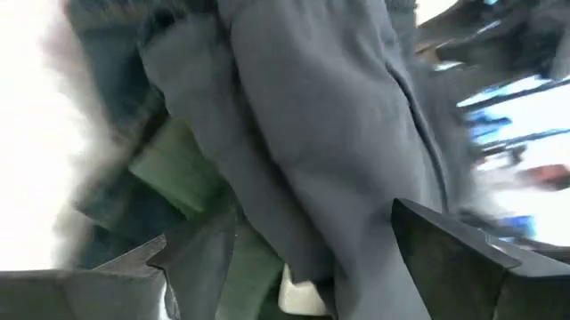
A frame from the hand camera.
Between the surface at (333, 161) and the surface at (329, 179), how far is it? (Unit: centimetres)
0.7 cm
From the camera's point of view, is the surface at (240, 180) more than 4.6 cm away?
yes
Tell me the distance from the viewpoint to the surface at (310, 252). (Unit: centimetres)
11.4 cm
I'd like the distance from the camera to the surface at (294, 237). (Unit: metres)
0.114 m
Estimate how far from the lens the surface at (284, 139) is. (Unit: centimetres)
10.7 cm
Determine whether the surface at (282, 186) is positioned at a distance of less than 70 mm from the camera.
no
